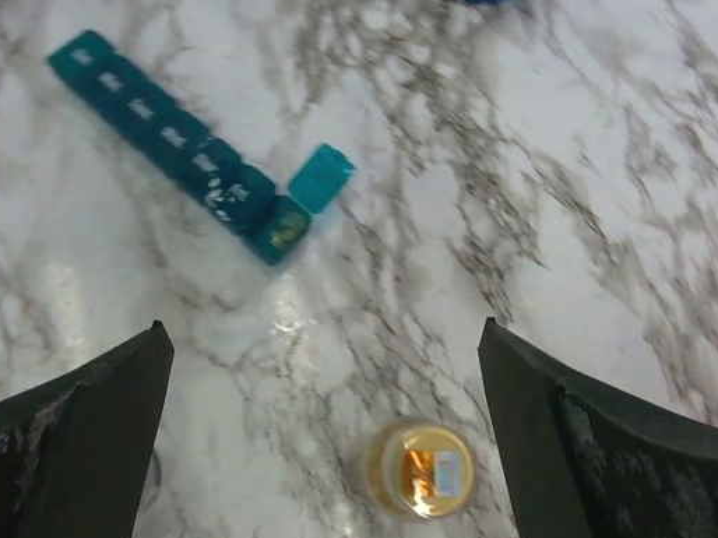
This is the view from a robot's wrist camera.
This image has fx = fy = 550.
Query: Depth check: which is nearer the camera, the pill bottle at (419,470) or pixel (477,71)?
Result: the pill bottle at (419,470)
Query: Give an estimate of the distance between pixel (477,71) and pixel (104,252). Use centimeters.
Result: 29.8cm
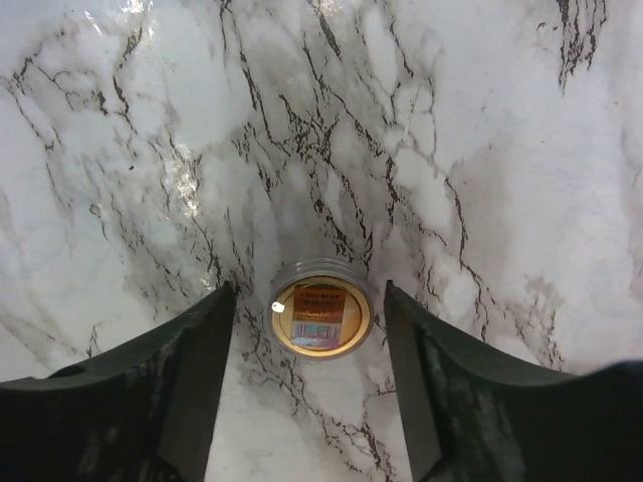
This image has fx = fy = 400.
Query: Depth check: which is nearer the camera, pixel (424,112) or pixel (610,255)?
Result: pixel (424,112)
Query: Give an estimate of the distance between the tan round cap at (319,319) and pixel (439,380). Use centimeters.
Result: 7.2cm
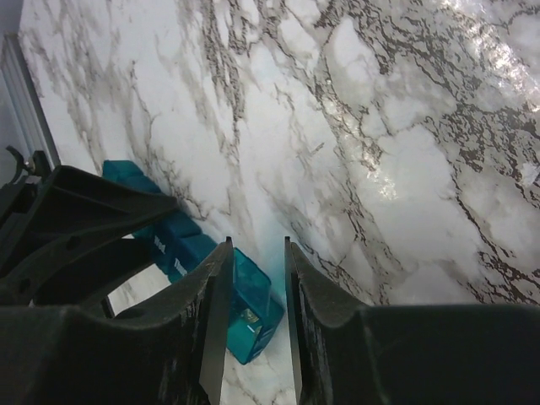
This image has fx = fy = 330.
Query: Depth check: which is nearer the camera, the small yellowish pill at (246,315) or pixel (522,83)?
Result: pixel (522,83)
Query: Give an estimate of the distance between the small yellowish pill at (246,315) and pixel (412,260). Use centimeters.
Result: 9.4cm
